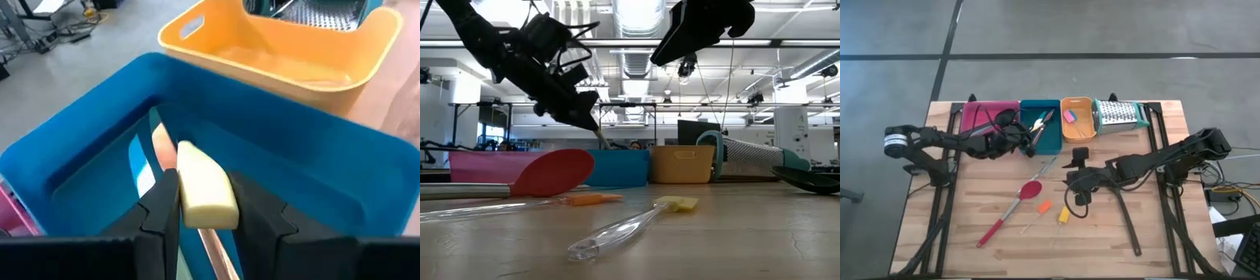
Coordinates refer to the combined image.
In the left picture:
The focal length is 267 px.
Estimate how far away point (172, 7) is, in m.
2.582
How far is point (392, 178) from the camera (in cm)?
17.9
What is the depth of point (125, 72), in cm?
27.7
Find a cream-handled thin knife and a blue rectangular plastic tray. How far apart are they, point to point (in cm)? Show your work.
Cream-handled thin knife: at (200, 186), depth ≈ 9.0 cm
Blue rectangular plastic tray: at (359, 145), depth ≈ 19.5 cm
Offset across the image ≈ 12.6 cm
Depth offset = 19.5 − 9.0 = 10.5 cm
Straight-line distance = √(offset across the image² + depth offset²) = √(12.6² + 10.5²) = 16.4 cm
